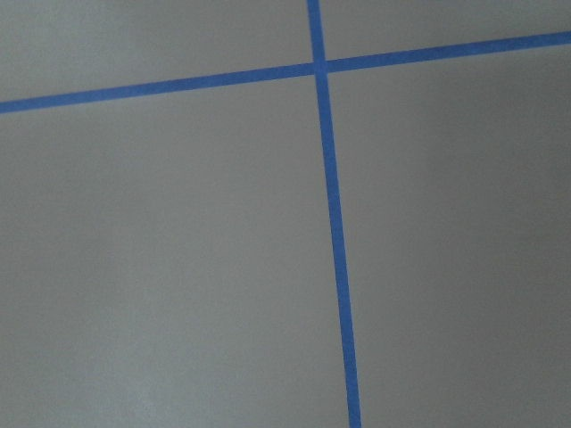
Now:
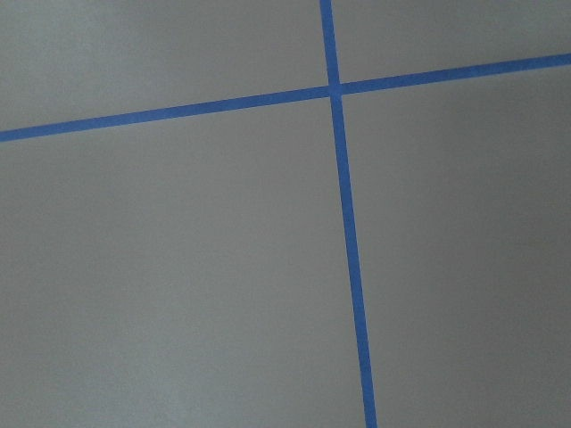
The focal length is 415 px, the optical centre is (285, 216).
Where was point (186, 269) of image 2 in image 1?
[158, 260]
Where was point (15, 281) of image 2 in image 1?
out of view
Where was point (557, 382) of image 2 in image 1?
[555, 387]
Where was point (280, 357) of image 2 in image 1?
[258, 355]
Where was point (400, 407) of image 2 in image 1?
[385, 412]
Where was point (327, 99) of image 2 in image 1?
[312, 77]
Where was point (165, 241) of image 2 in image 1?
[136, 228]
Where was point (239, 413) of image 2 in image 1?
[213, 414]
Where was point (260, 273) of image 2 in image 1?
[237, 265]
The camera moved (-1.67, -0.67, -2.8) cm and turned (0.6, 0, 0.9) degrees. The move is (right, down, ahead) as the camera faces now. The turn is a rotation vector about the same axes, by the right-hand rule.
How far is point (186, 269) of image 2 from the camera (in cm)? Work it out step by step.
Same point in image 1: (158, 260)
Lens distortion: small
Without the rotation = (158, 260) rotated by (-0.6, 0, -0.9) degrees = (159, 266)
Disparity in x = 159 - 186 = -27 px
Pixels from centre = 159 - 285 = -126 px
Depth = (focal length * move right - pixels from centre * move ahead) / disparity = (415 * (-1.67) - (-126) * (-2.8)) / (-27) = (-693.05 - 352.8) / (-27) = -1045.85 / (-27) = 38.7 cm
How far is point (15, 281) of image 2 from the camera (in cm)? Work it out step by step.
Same point in image 1: out of view, so can't triangulate
Depth ~ 40.0 cm
